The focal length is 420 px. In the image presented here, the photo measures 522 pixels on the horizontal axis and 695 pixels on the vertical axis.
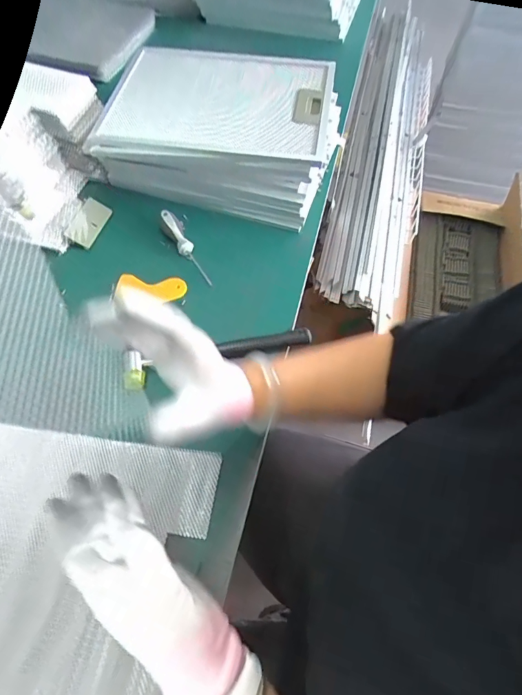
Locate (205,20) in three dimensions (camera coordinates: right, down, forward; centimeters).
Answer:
(-13.5, -80.0, 102.3)

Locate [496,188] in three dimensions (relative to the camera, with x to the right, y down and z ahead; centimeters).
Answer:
(85.5, -57.5, 151.7)

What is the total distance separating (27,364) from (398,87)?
141.9 centimetres

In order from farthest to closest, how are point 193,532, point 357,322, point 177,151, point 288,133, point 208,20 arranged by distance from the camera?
point 357,322 → point 208,20 → point 288,133 → point 177,151 → point 193,532

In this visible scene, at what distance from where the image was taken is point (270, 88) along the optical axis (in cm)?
70.2

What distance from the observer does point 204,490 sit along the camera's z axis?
1.525 feet

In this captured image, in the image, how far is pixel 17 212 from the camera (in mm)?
603

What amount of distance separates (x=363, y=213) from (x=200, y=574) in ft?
3.08

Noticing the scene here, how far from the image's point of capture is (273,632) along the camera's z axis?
23.40 inches

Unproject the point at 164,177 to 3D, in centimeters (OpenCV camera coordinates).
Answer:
(-14.8, -26.3, 64.6)

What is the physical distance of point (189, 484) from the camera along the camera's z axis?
0.47 m

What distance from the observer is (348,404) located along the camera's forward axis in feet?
1.47

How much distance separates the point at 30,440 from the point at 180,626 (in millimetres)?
313

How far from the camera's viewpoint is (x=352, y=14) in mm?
1068

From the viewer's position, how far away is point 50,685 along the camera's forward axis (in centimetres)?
37.4

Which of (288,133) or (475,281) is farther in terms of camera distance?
(475,281)

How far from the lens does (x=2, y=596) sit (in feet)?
1.37

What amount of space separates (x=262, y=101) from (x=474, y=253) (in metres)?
0.72

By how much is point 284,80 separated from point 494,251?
0.74 metres

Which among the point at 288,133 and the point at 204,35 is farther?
the point at 204,35

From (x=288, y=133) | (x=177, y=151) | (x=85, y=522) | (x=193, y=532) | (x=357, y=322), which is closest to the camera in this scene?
(x=85, y=522)

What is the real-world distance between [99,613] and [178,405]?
0.15m

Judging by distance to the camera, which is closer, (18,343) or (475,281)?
(18,343)
